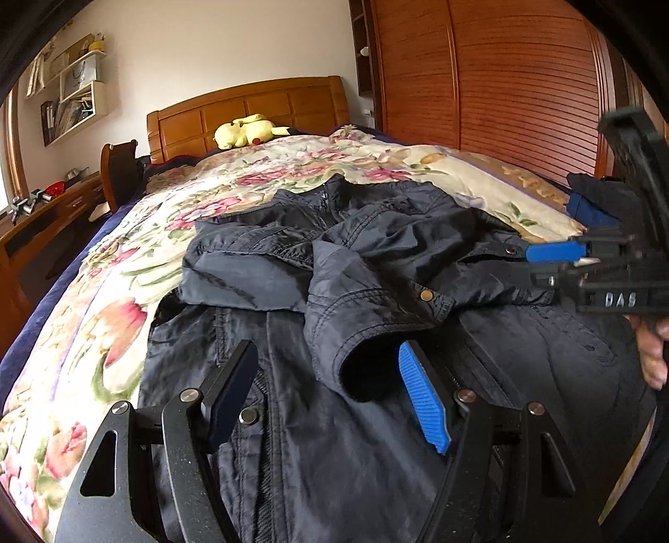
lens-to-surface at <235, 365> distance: 8.8 cm
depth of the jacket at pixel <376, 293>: 19.0 cm
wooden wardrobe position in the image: <502, 92>
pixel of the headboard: <251, 109>
